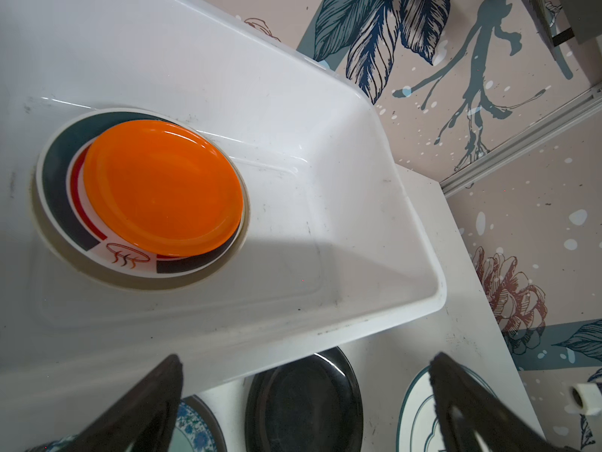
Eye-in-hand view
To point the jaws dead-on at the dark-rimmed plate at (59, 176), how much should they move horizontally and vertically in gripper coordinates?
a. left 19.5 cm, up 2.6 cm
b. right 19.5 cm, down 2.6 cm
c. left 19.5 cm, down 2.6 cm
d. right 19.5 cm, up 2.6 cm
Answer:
a. left 19.5 cm, up 2.6 cm
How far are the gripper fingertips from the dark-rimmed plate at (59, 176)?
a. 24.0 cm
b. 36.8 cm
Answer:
a. 24.0 cm
